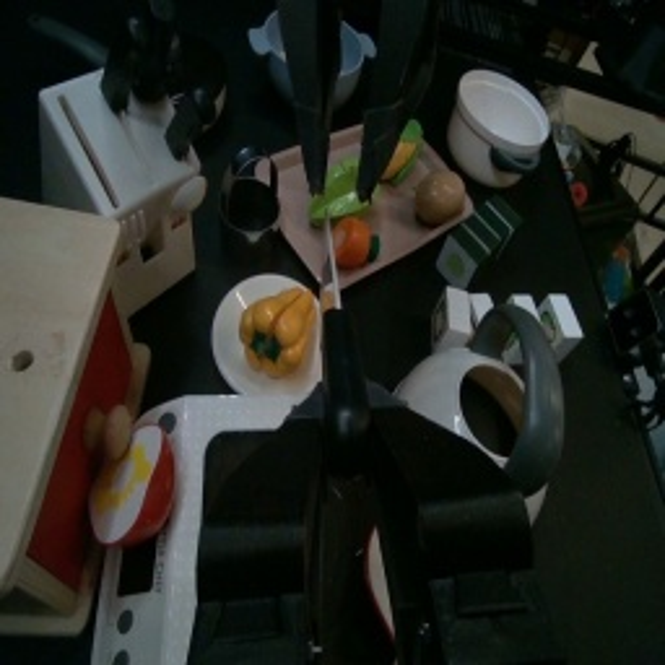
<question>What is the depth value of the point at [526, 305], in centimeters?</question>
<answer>I'd say 37.1 centimeters.</answer>
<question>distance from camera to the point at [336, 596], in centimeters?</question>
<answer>The point at [336, 596] sits about 25.7 centimeters away.</answer>
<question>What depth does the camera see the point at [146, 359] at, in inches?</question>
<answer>Roughly 12.1 inches.</answer>
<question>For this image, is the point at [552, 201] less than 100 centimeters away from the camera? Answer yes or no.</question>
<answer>yes</answer>
